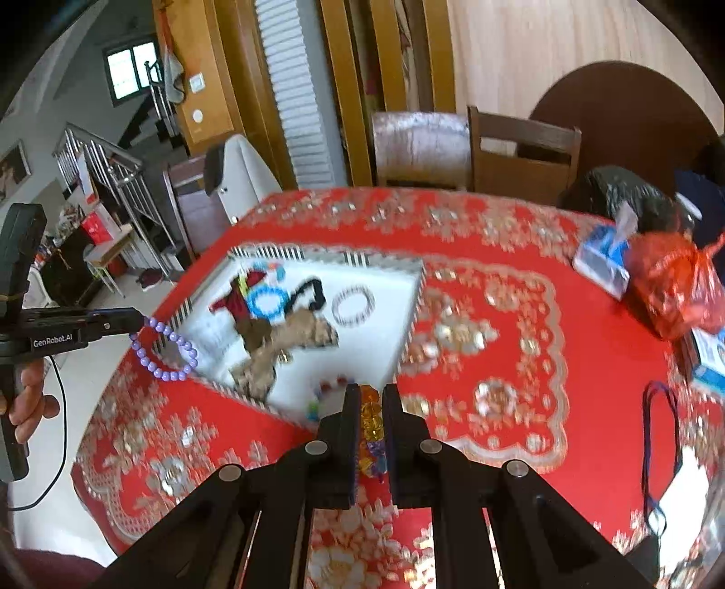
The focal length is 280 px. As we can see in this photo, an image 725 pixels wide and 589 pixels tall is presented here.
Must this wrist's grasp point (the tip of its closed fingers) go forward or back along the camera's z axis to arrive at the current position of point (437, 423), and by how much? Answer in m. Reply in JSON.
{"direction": "forward", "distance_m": 0.114}

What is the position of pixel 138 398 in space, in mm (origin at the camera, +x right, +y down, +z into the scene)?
(-327, 111, 293)

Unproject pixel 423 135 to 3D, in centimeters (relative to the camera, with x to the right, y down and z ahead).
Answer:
(19.7, -63.4, 78.2)

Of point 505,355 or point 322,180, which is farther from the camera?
point 322,180

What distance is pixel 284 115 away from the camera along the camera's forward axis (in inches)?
34.34

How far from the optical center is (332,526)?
191mm

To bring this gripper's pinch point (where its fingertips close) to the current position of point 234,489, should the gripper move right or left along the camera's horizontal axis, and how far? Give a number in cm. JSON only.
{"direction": "left", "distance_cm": 3.3}

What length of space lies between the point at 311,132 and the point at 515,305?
3.388 ft

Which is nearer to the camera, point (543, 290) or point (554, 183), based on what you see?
point (543, 290)

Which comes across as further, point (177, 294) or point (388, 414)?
point (177, 294)

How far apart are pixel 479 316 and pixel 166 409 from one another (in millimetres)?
413

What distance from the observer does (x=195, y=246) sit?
3.219 feet

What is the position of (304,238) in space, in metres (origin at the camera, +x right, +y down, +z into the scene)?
(-0.110, -0.151, 0.480)

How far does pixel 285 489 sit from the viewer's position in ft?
0.187

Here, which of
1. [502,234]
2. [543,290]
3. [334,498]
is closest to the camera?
[334,498]

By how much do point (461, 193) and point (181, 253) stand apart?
2.165 metres

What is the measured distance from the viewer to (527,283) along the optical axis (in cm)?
34.4

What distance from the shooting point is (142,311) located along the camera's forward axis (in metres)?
1.676

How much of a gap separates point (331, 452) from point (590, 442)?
279mm

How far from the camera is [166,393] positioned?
0.297 metres

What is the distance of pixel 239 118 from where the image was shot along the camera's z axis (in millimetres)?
812

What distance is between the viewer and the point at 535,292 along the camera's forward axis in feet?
1.088

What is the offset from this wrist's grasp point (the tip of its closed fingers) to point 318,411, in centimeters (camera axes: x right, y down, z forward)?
(-4.7, 5.1, 13.2)

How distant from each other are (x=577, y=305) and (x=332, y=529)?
0.398 meters

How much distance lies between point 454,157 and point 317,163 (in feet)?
1.853

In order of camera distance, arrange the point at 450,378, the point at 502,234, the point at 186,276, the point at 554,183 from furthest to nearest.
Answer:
the point at 554,183, the point at 186,276, the point at 502,234, the point at 450,378

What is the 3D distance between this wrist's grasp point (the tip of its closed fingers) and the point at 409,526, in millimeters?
149
